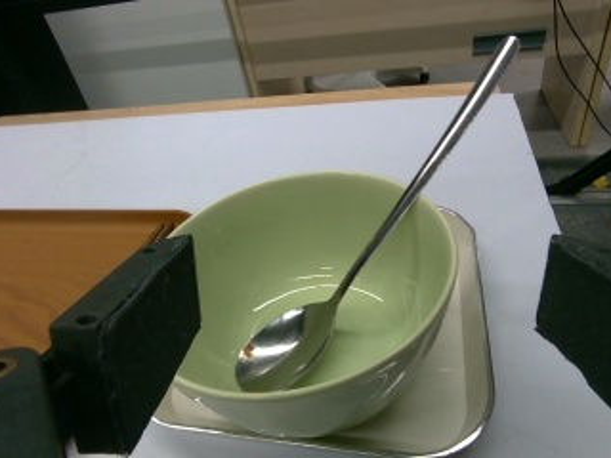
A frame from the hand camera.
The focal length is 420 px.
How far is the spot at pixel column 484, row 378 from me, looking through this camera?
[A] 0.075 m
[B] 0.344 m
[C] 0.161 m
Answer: C
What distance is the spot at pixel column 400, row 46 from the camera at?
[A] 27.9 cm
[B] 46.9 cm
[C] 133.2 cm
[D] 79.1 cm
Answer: C
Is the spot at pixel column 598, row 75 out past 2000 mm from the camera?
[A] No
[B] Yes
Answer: A
